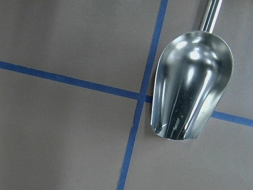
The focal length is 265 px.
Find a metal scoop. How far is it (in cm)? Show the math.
Pixel: (190, 93)
Edges: (164, 48), (231, 75)
Span in the image = sqrt((231 - 164)^2 + (75 - 48)^2) = 72 px
Physical span: about 9.3 cm
Distance from the camera = focal length * physical span / span in the image = 265 * 9.3 / 72 = 34.2 cm
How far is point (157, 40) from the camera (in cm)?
38.4
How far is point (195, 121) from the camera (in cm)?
36.1
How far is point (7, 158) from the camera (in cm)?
38.5
